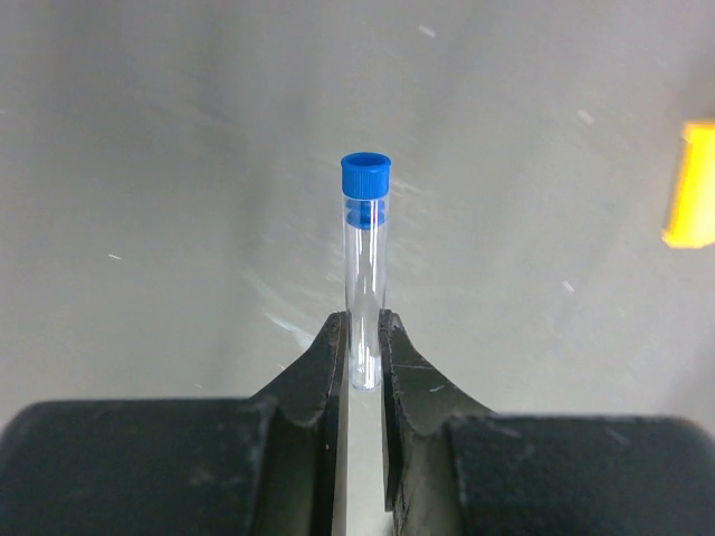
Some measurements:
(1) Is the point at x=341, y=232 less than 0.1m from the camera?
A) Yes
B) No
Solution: B)
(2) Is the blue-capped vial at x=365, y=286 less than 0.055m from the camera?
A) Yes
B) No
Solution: B)
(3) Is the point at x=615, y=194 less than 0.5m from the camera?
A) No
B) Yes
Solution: B)
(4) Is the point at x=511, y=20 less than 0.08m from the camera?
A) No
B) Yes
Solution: A)
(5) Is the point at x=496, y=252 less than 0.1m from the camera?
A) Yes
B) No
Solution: B)
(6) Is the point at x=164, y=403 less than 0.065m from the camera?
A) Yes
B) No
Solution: A)
